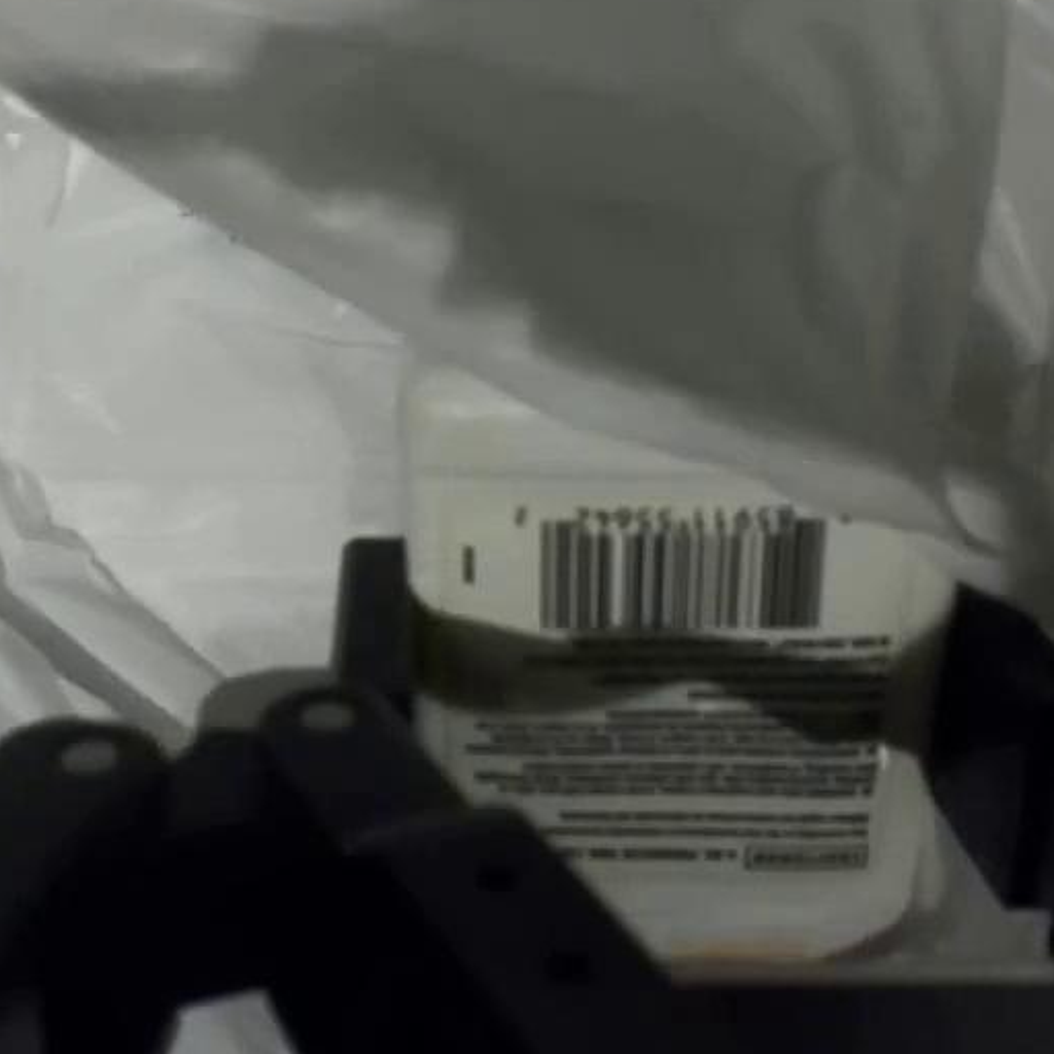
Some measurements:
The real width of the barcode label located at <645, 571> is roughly 1.2cm.
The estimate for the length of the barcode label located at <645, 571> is 2.6cm.
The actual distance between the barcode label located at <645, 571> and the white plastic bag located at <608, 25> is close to 5.5cm.
